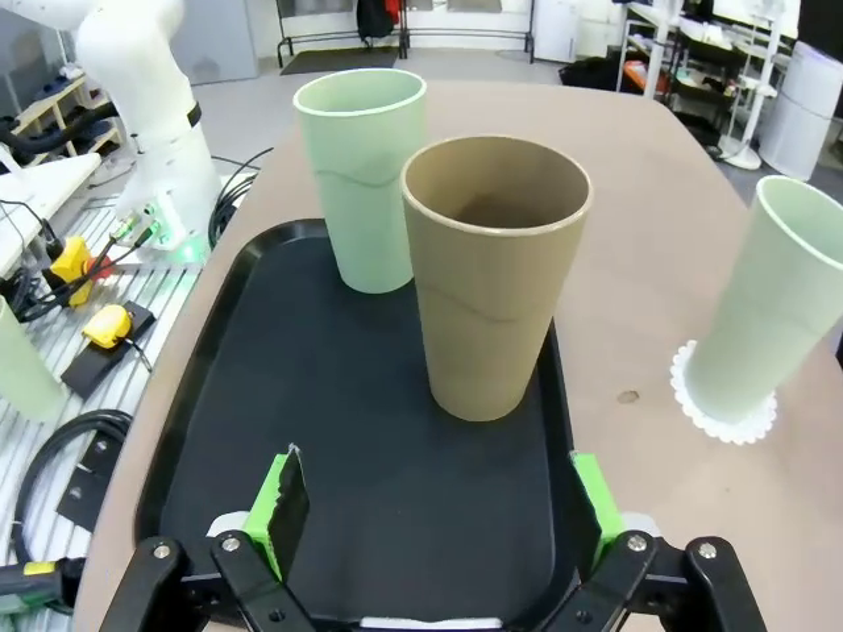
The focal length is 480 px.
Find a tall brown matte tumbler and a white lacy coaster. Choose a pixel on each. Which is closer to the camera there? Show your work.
Tall brown matte tumbler: at (495, 204), depth ≈ 25.6 cm
White lacy coaster: at (754, 428), depth ≈ 28.5 cm
Comparison: 25.6 < 28.5
Closer to the camera: tall brown matte tumbler
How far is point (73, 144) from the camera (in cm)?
231.4
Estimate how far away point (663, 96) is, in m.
2.32
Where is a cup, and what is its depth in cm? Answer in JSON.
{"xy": [361, 117], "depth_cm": 25.3}
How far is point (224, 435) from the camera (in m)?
0.29
